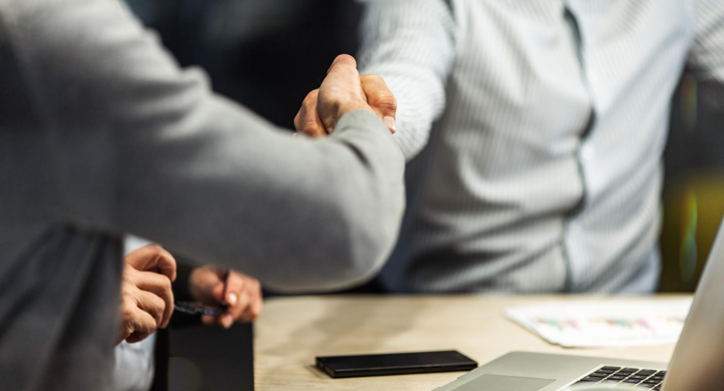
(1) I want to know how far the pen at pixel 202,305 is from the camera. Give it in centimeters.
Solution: 99 cm
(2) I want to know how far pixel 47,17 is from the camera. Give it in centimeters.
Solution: 63 cm
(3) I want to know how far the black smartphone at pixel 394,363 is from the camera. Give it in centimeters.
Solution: 90 cm
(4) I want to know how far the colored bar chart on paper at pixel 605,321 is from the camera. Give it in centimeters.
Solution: 106 cm
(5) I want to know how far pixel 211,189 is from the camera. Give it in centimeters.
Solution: 64 cm
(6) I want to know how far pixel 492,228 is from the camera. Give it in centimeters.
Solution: 133 cm
